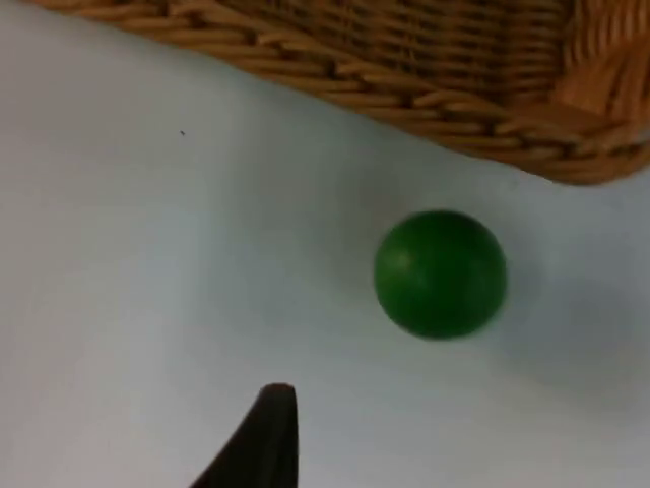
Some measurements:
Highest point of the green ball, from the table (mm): 35
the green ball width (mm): 44
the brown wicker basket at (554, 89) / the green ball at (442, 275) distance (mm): 81
